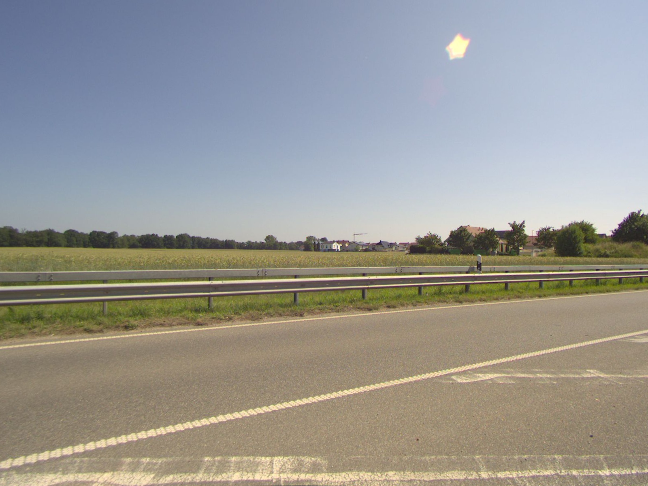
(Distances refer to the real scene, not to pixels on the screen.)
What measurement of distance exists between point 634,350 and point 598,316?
3.29m

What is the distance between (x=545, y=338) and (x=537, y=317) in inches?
80.3

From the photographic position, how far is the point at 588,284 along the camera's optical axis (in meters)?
15.4

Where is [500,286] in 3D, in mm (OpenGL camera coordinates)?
(5701, -1339, -13184)

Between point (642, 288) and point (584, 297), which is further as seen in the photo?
point (642, 288)

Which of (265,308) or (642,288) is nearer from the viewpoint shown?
(265,308)

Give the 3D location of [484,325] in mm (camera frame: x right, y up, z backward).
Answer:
(2986, -1486, -7610)

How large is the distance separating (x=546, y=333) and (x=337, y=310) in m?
3.90

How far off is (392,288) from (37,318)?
837 centimetres

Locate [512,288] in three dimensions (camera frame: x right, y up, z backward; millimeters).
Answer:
(6068, -1409, -13145)

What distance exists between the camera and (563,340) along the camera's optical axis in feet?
21.6

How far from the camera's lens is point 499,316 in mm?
8672

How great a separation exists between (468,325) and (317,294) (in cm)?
487

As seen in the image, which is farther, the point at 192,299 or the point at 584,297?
the point at 584,297

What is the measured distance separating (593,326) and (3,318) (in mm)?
10382

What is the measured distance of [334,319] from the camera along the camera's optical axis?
7724 mm

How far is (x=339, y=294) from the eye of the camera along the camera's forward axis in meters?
10.3

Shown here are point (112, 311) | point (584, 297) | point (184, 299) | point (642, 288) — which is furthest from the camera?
point (642, 288)

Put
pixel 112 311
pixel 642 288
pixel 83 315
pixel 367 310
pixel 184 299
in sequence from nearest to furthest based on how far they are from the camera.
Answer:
pixel 83 315 < pixel 112 311 < pixel 367 310 < pixel 184 299 < pixel 642 288

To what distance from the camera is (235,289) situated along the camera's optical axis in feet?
26.6

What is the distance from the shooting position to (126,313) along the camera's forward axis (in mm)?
7088

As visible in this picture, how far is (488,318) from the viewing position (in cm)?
829

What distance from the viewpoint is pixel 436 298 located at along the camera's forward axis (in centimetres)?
1066
